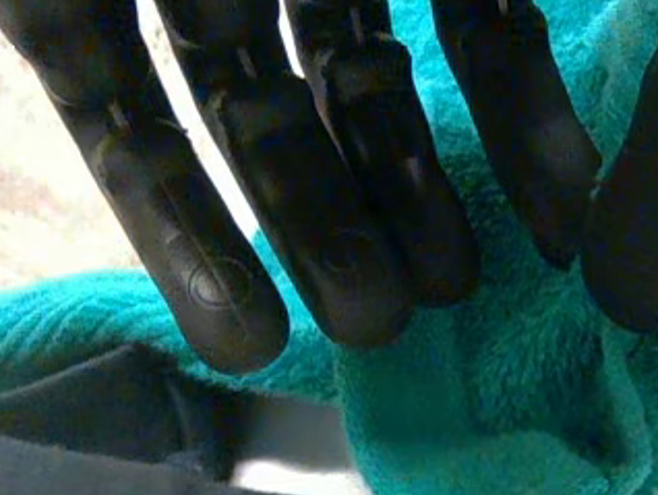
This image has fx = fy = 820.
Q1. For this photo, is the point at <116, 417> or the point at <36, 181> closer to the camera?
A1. point at <116, 417>

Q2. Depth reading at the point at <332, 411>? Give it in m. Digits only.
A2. 0.200

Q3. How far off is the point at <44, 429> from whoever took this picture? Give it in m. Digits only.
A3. 0.182

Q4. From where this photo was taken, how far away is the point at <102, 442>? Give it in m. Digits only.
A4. 0.194

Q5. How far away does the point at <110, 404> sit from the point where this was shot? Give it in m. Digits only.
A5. 0.198

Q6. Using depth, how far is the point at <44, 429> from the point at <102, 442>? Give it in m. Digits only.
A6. 0.016

